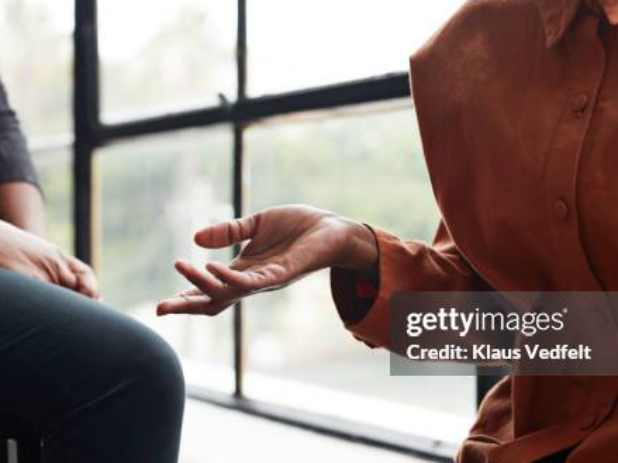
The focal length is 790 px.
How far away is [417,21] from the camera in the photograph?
1506mm

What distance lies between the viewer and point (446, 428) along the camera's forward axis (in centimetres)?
155

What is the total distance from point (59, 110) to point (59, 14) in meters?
1.26

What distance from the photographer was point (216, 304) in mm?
742

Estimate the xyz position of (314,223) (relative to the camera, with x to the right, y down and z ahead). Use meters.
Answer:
(0.01, -0.01, 0.84)

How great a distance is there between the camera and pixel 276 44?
1760 millimetres

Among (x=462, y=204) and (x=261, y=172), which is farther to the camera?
(x=261, y=172)

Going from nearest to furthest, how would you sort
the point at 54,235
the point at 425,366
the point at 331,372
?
the point at 425,366 < the point at 54,235 < the point at 331,372

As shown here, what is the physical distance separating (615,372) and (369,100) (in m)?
0.85

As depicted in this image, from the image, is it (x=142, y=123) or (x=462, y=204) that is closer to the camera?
(x=462, y=204)

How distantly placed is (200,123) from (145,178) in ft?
4.06

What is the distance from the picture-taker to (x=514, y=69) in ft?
2.71

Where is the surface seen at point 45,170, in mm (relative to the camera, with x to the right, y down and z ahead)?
(-996, -229, 2999)

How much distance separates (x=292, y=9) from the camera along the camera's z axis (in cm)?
177

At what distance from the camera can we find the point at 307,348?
18.5 feet

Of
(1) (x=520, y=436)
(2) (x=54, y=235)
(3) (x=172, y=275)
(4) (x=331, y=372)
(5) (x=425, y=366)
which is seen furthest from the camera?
(4) (x=331, y=372)

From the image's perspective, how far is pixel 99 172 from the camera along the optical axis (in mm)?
2319

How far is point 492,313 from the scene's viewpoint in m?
0.91

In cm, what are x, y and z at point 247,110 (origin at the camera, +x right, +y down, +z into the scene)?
(-14, -27, 177)

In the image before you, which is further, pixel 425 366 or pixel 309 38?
pixel 309 38

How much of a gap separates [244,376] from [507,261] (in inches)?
46.2

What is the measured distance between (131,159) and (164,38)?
70 cm

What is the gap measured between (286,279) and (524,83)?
0.32 m
